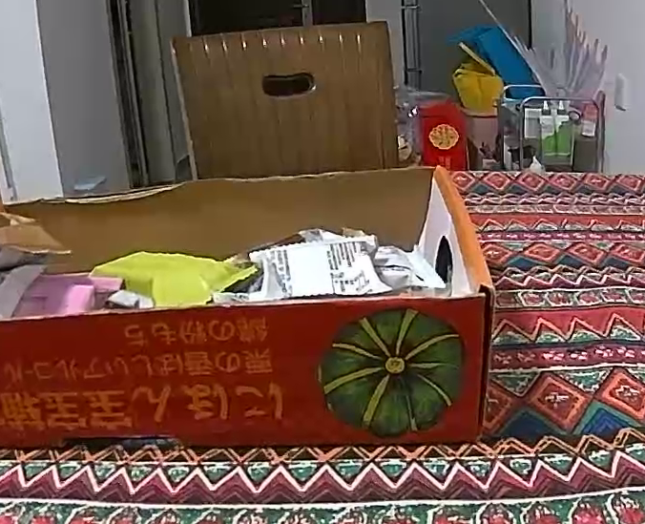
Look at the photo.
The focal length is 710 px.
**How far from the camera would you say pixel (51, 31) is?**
271.8cm

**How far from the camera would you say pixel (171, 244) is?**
50.3cm

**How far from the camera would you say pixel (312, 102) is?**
125.3cm

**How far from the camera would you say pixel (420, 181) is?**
47.5cm

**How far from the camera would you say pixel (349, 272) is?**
32.0cm

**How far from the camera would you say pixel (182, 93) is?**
121.5cm

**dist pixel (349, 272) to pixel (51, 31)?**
283.4cm

